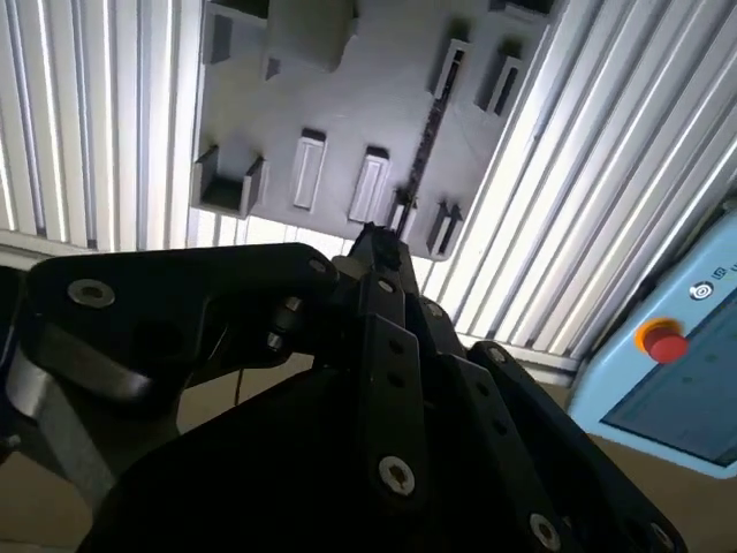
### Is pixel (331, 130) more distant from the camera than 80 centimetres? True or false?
false

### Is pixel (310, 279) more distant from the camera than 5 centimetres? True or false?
true

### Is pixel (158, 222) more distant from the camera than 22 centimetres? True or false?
true

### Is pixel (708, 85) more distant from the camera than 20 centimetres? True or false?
true

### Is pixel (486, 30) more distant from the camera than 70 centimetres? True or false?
false

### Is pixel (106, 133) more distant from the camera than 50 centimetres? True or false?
false

